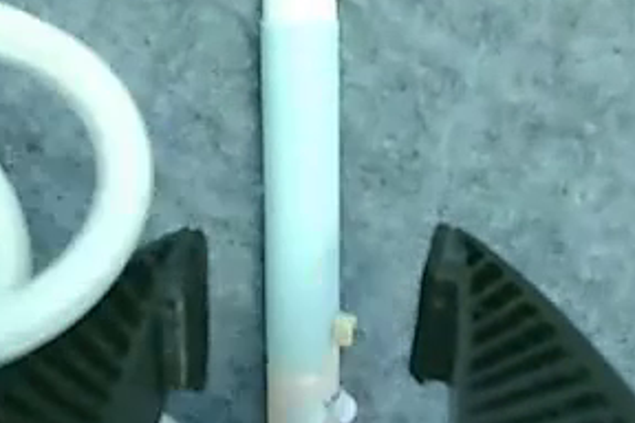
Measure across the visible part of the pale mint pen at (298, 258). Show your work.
Actual size: about 1.2 cm
Edge pixels: (265, 259), (340, 258)
Size in the image = sqrt((340 - 265)^2 + (259 - 258)^2) = 75 px
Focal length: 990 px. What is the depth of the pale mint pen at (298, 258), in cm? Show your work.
Distance from the camera = focal length * actual size / size in the image = 990 * 1.2 / 75 = 15.8 cm
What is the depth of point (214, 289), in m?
0.171
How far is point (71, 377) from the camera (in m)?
0.100
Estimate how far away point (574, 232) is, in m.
0.169
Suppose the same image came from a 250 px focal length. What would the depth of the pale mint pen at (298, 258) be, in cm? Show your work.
Distance from the camera = focal length * actual size / size in the image = 250 * 1.2 / 75 = 4.0 cm
